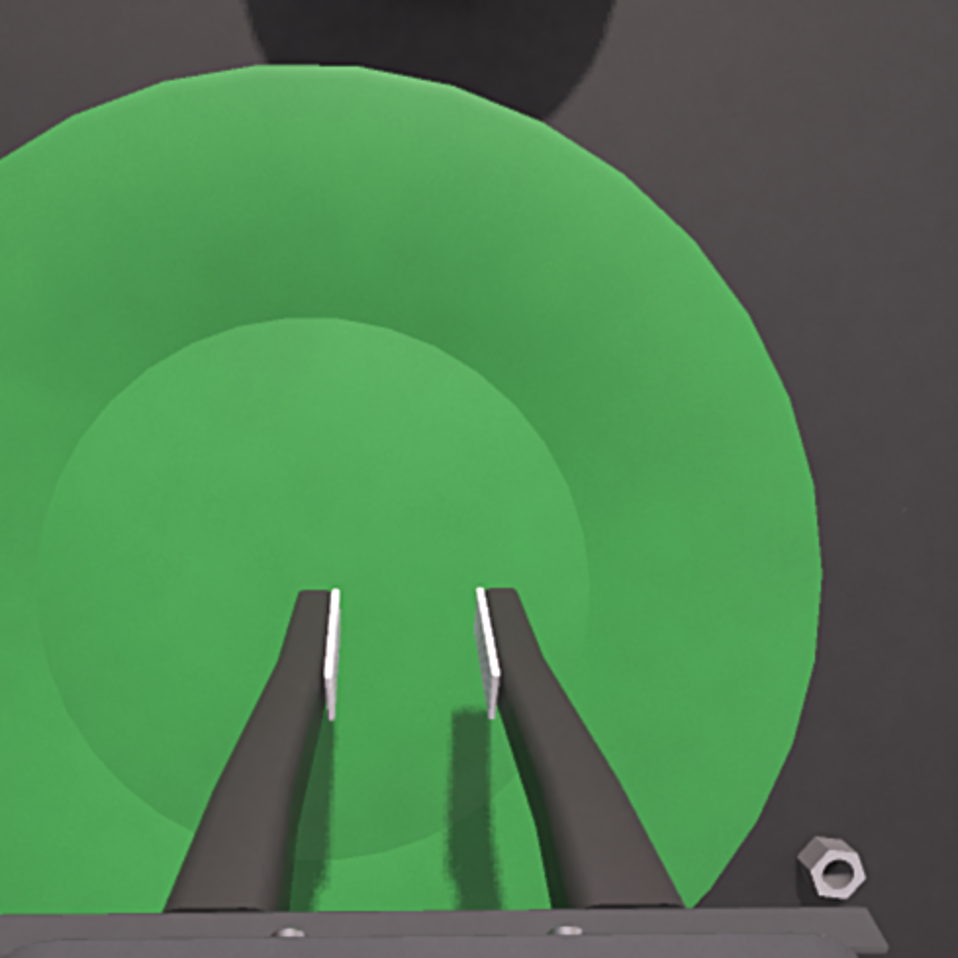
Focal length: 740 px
The gap between the jaw tips and the nut is about 5.7 in.
The gap from the gripper tips to the plate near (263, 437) is around 2.2 in.
Centering the tool tip on point (524, 32) calls for a sideways translation of 1.1 in right.
